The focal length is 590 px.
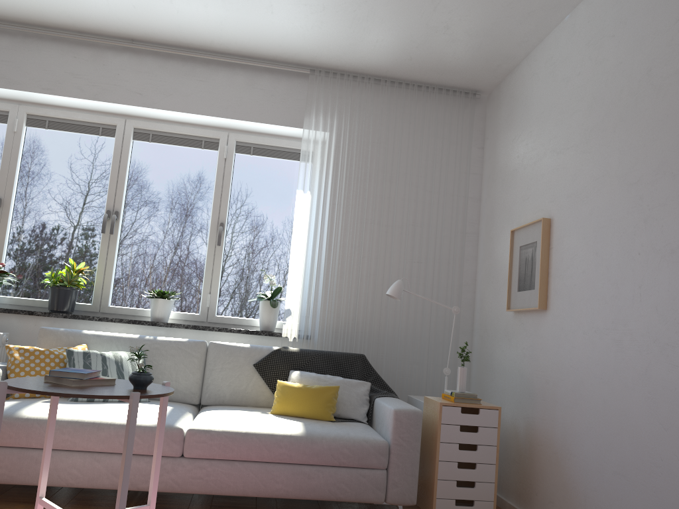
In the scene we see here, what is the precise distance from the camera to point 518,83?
158 inches

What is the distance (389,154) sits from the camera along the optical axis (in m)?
4.36

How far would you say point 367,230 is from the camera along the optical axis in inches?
169

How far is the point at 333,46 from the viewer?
13.2 ft

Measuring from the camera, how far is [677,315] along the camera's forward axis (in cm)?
227

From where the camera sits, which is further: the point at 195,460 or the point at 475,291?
the point at 475,291

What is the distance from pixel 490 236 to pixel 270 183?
1700 mm

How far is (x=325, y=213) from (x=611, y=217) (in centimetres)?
201

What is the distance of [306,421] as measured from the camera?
3.26 m

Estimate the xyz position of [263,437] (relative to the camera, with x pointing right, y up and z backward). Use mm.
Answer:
(-385, -875, -2984)

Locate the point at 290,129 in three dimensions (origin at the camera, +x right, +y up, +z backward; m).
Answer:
(-0.36, 1.01, -4.40)

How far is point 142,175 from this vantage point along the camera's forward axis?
4.41 m

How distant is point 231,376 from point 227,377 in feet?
0.09

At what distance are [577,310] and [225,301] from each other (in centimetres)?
250

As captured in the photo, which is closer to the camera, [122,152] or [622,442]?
[622,442]

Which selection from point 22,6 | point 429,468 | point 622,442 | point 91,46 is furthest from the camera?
point 91,46

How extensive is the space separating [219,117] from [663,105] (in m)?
2.90

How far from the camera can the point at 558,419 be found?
10.0ft

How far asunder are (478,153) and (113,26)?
278cm

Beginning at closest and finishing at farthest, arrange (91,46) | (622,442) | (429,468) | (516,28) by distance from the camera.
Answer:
1. (622,442)
2. (429,468)
3. (516,28)
4. (91,46)

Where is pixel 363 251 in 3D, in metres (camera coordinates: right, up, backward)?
(0.17, 0.10, -4.27)

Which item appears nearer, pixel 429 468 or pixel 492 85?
pixel 429 468

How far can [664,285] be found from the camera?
236 centimetres
